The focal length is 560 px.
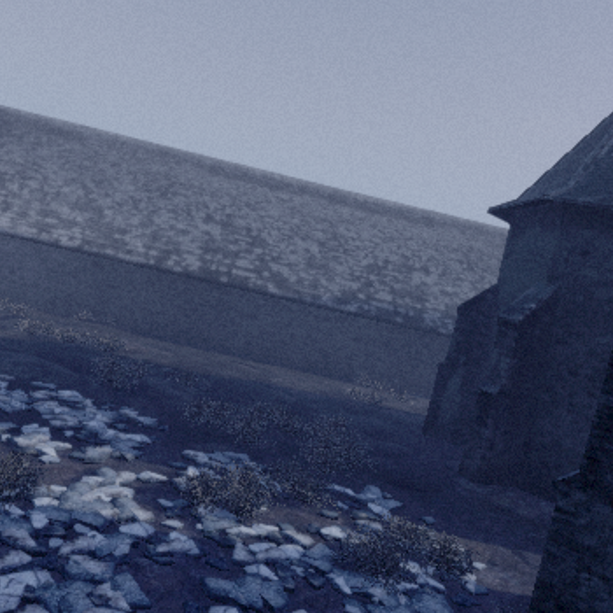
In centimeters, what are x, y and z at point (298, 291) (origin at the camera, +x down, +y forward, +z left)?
(-76, 2484, 38)

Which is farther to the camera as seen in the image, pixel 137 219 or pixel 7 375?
pixel 137 219

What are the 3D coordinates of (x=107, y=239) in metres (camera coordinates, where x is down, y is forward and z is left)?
(-3.05, 24.23, 8.77)

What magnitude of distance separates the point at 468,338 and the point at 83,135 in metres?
22.8

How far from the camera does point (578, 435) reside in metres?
13.9

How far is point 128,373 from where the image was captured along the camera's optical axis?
1593 cm

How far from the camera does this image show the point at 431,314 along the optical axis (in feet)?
84.9

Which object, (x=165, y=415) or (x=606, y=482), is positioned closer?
(x=606, y=482)

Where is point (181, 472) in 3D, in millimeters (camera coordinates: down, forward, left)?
(2889, 10239, 2243)

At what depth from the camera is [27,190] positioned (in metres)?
25.0

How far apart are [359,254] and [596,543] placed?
21435mm

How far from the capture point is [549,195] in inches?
551

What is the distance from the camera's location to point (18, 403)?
11.6 metres

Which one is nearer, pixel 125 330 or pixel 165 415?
pixel 165 415

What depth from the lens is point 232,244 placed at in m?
25.9

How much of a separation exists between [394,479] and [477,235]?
834 inches

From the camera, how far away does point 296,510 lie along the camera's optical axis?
1003 cm

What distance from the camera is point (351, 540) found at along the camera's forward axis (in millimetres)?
9242

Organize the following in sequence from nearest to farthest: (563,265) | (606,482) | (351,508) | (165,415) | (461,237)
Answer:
(606,482)
(351,508)
(165,415)
(563,265)
(461,237)

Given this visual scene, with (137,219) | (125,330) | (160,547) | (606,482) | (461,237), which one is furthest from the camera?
(461,237)

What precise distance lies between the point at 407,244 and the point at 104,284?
1509 cm

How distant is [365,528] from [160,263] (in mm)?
16840

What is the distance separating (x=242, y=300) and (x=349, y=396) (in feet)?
22.5
